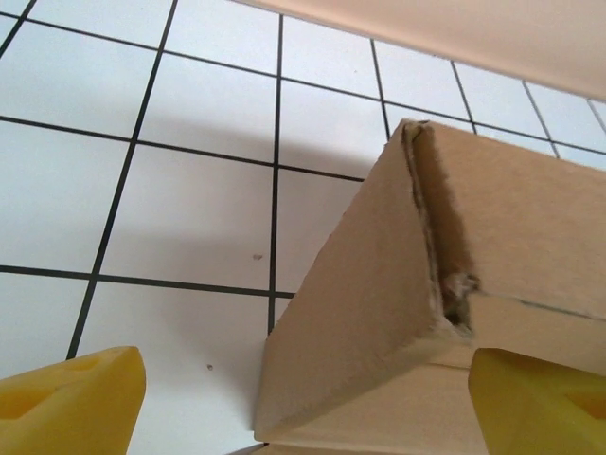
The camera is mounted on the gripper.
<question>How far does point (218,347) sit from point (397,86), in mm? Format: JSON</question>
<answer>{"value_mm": 299}</answer>
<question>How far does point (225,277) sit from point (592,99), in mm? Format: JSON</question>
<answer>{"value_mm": 526}</answer>
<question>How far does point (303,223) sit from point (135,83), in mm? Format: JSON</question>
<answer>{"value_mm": 165}</answer>
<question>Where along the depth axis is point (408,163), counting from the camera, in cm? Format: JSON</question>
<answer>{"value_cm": 8.2}</answer>
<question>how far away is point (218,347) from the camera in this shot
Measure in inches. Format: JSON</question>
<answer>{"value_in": 8.0}</answer>
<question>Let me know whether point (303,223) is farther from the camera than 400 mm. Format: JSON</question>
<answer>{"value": false}</answer>
